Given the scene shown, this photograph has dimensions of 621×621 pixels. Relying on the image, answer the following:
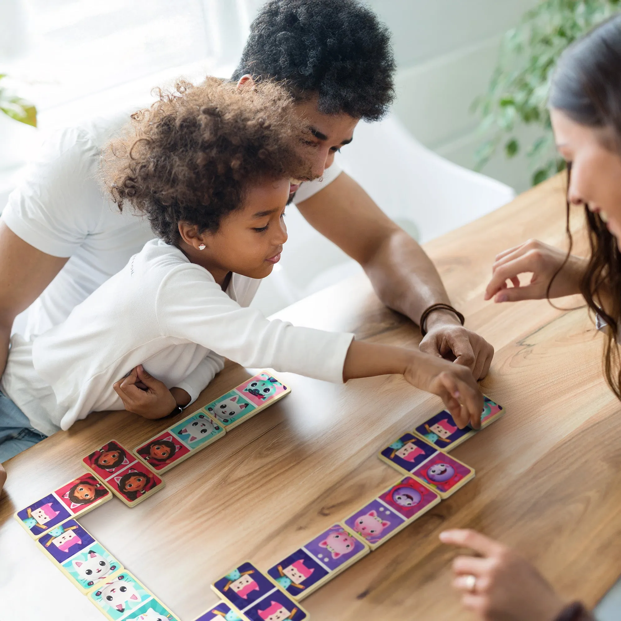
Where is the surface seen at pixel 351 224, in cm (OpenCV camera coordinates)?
(9, -19, 155)

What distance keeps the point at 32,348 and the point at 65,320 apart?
0.25 ft

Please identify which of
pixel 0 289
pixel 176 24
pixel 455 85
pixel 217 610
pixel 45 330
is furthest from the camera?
pixel 455 85

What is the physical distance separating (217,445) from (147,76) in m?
1.55

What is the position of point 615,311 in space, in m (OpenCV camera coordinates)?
(0.48, 0.00, 1.09)

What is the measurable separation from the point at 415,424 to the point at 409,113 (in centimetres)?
200

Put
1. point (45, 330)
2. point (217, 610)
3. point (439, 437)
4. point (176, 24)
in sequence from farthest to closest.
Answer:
1. point (176, 24)
2. point (45, 330)
3. point (439, 437)
4. point (217, 610)

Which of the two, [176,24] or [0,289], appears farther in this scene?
[176,24]

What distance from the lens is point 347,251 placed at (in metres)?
1.56

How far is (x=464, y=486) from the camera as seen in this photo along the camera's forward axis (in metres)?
0.95

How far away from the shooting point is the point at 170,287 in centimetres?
108

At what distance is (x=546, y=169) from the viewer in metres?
2.59

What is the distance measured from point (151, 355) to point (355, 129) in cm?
136

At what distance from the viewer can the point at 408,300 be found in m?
1.32

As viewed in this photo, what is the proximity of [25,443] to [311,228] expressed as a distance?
1.27 meters

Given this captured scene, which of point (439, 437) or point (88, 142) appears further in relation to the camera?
point (88, 142)

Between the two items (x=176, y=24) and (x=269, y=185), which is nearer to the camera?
(x=269, y=185)

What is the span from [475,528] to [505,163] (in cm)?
272

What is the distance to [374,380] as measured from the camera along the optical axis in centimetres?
118

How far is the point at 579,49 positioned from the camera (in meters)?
0.84

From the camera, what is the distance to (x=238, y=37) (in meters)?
2.34

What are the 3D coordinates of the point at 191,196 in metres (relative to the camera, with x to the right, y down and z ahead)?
(-0.18, -0.18, 1.07)

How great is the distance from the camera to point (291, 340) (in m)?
1.02
